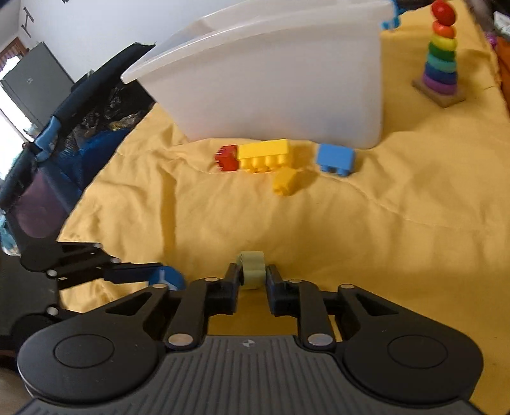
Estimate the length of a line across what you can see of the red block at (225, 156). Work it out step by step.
True size ≈ 2.6 cm
Endpoints: (225, 145), (227, 171)
Size in pixels = sqrt((227 - 225)^2 + (171 - 145)^2) = 26 px
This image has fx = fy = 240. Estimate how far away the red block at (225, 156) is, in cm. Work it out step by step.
Distance = focal length * true size / size in pixels = 240 * 2.6 / 26 = 24.0 cm
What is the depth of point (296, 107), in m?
0.182
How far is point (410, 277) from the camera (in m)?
0.122
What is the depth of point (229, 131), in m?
0.242
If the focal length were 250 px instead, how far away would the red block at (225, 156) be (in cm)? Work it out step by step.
Distance = focal length * true size / size in pixels = 250 * 2.6 / 26 = 25.0 cm
